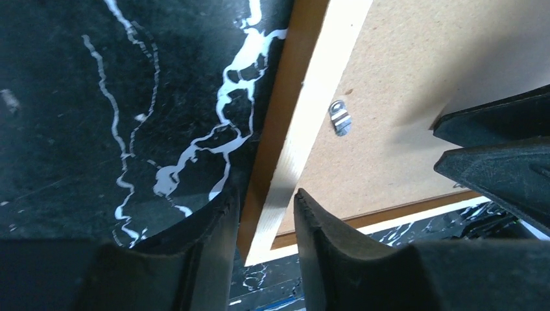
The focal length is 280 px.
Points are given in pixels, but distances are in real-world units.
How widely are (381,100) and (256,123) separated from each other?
0.062 m

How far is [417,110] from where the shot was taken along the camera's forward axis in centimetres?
15.1

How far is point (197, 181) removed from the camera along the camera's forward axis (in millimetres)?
140

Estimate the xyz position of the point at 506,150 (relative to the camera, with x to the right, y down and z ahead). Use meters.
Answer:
(0.102, -0.003, 0.119)

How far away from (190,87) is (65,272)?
3.26 inches

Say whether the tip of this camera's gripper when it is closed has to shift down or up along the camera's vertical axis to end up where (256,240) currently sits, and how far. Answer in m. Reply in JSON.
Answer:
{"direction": "down", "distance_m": 0.030}

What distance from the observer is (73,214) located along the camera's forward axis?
12.6 cm

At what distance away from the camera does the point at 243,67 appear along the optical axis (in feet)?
0.347

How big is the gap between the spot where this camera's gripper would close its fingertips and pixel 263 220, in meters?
0.016

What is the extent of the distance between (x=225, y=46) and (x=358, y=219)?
0.172 meters

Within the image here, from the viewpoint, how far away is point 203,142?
0.125 metres

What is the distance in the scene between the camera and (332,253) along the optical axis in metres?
0.065

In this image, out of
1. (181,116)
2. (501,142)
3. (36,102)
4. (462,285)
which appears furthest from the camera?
(501,142)

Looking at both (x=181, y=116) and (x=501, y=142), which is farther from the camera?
(x=501, y=142)

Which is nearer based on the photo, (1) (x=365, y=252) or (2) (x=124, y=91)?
(1) (x=365, y=252)

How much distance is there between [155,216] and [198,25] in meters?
0.100

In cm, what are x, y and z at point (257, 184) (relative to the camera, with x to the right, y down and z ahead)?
(-0.6, 1.4, 14.4)

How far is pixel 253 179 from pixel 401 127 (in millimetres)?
88

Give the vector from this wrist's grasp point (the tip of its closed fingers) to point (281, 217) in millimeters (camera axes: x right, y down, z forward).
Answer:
(9, 15, 6)

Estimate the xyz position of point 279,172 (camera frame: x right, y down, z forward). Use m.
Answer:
(0.004, 0.007, 0.129)

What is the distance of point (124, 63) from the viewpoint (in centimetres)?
9.0

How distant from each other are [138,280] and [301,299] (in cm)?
36.6

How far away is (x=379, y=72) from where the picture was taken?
122 millimetres

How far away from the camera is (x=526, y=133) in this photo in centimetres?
14.5

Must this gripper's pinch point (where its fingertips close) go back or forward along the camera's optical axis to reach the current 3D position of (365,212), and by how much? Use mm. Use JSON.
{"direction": "forward", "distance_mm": 69}

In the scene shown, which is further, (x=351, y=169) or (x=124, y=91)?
(x=351, y=169)

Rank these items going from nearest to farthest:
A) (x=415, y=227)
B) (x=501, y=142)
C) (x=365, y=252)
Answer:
(x=365, y=252) < (x=501, y=142) < (x=415, y=227)
